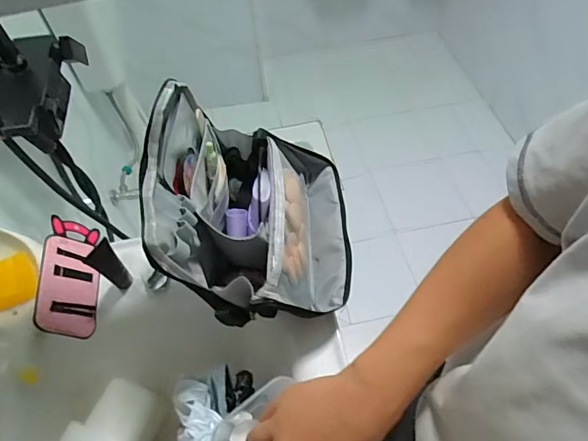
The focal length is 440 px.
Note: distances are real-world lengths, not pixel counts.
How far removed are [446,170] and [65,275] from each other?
1693 millimetres

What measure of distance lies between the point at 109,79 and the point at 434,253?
4.519 ft

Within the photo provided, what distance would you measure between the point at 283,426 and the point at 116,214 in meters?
1.295

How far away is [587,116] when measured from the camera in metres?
0.288

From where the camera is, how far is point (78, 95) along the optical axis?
1395mm

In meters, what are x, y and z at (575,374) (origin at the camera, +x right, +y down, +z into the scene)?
(0.134, 0.073, 0.208)

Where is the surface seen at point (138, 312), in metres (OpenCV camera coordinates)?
(-0.215, 0.127, 0.604)

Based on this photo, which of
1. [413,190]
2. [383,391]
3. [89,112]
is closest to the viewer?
[383,391]

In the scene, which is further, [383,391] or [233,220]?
[233,220]

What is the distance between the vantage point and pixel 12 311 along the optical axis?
1.752 feet

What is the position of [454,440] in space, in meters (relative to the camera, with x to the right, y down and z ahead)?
(0.107, 0.146, 0.290)

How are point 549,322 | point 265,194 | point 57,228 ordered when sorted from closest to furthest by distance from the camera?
point 549,322
point 265,194
point 57,228

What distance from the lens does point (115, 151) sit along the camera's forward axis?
1.595 metres

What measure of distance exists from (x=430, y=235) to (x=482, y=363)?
1576mm

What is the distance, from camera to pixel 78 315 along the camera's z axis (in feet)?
1.786

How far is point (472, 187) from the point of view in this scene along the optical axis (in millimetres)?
1952

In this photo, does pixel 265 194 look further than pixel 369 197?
No

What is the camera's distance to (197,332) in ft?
2.160

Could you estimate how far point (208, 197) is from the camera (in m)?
0.537

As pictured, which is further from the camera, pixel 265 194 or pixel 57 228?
pixel 57 228

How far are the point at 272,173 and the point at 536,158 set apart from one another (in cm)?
31.1

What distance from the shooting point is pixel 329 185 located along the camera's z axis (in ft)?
2.050

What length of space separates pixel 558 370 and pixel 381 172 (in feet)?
5.797
